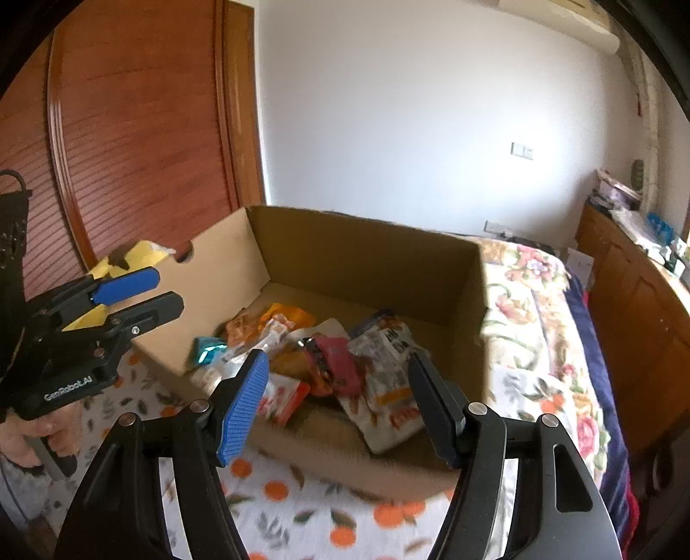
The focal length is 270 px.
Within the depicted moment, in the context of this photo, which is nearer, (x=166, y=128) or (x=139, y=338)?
(x=139, y=338)

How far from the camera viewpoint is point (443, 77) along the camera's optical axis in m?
1.20

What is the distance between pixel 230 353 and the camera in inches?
10.68

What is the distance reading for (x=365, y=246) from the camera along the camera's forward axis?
303 millimetres

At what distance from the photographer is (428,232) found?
0.864ft

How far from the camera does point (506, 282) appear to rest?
0.83 m

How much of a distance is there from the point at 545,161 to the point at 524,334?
142.4 cm

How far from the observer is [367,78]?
1369mm

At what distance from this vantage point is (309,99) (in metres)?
1.58

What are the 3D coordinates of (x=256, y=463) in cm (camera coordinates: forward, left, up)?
(19.2, 7.4, -16.1)

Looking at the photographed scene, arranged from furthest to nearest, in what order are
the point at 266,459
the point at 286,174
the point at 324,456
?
the point at 286,174
the point at 266,459
the point at 324,456

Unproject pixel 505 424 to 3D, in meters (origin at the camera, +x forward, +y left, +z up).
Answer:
(0.060, -0.050, -0.042)

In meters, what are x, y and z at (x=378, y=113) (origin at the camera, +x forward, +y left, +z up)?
(1.507, -0.269, 1.165)

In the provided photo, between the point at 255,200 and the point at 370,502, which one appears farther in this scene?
the point at 255,200

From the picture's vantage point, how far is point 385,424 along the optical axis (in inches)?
8.10

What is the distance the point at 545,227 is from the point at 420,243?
6.249 feet

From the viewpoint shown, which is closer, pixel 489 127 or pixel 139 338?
pixel 139 338

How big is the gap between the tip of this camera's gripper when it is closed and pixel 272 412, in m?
0.12

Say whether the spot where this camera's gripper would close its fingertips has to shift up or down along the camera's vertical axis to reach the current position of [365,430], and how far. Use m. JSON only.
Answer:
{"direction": "down", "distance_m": 0.085}

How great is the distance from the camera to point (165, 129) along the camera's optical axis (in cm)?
63.9

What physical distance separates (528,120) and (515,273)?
3.858 ft

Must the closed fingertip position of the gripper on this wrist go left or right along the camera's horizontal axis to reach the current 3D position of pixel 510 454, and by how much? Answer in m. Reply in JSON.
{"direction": "right", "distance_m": 0.053}

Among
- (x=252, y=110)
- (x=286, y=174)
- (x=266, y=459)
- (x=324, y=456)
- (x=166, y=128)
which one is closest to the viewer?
(x=324, y=456)

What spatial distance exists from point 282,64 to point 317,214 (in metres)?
1.99

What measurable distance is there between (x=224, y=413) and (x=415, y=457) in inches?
7.53

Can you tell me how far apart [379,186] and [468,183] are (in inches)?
25.55

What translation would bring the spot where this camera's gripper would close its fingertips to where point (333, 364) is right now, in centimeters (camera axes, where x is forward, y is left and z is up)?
(12.6, 0.6, -4.1)
